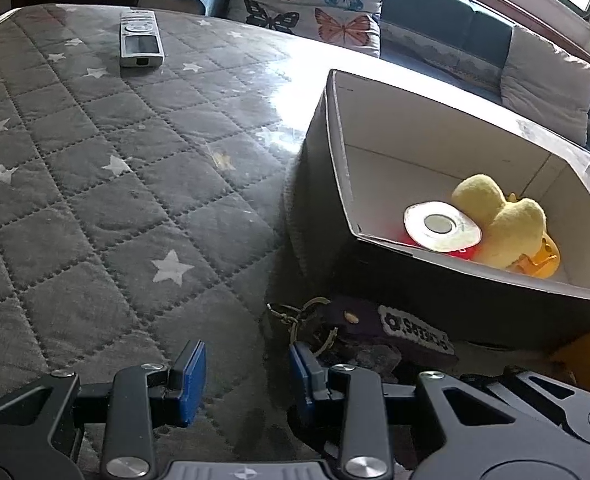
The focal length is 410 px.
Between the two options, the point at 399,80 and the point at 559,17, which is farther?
the point at 559,17

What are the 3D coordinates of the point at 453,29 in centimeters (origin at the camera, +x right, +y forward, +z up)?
(77.8, 165.8, 99.0)

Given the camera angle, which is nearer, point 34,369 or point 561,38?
point 34,369

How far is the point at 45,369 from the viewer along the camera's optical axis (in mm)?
163

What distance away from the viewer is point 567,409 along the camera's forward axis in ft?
0.462

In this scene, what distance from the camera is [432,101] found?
0.322m

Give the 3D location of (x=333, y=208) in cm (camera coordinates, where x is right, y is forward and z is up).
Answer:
(1.9, 20.3, 1.6)

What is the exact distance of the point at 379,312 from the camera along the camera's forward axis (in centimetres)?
18.7

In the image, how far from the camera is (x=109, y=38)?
16.12 inches

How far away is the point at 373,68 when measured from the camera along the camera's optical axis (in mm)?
528

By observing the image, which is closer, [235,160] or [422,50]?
[235,160]

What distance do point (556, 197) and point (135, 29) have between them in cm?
50.0

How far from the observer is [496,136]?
1.122ft

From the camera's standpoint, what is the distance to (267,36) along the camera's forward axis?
0.511m

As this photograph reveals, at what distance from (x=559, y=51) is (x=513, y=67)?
298 millimetres

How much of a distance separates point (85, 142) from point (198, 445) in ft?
0.766

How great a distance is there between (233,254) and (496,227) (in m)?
0.179

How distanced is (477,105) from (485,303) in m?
0.476

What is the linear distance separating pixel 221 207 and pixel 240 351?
0.103 m

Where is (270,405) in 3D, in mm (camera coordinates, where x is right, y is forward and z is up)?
(-11, 188, -81)

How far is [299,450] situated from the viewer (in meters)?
0.177

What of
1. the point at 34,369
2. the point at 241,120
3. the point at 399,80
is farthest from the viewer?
the point at 399,80

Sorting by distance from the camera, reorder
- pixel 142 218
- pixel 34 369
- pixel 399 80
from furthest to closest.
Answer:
pixel 399 80, pixel 142 218, pixel 34 369
